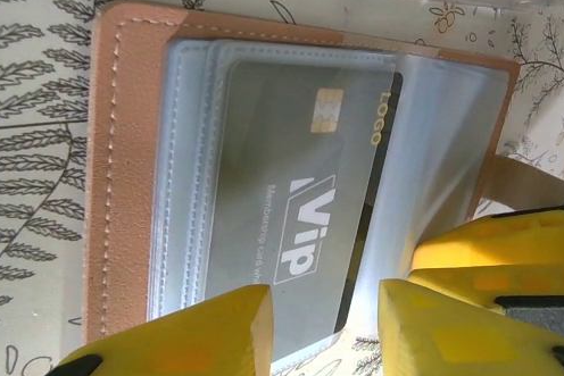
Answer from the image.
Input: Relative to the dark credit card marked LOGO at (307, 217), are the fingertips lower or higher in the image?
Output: lower
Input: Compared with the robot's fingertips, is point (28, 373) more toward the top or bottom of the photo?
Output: bottom
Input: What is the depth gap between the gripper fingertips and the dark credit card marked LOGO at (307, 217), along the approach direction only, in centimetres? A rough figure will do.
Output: 3
